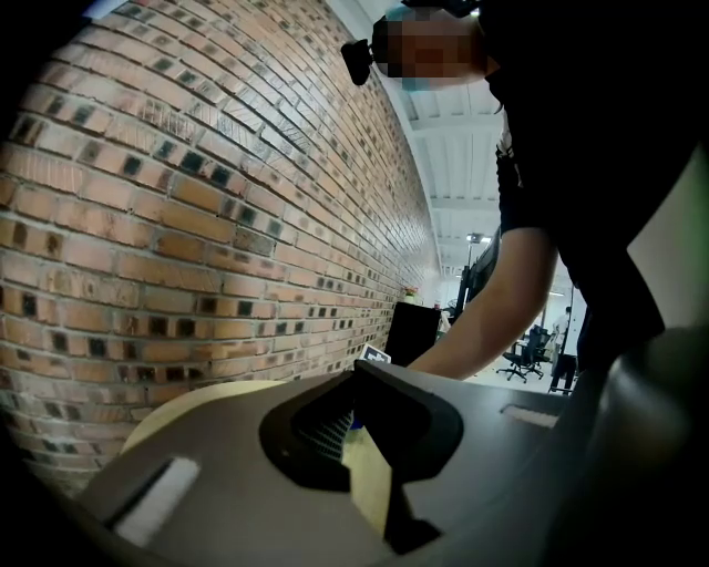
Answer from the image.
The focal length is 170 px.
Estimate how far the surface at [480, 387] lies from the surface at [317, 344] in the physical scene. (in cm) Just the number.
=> 70.4
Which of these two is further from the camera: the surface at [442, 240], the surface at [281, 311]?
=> surface at [442, 240]
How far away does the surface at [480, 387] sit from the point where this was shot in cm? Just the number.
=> 6.3
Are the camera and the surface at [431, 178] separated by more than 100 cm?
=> Yes.
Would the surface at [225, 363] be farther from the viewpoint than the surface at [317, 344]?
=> No.
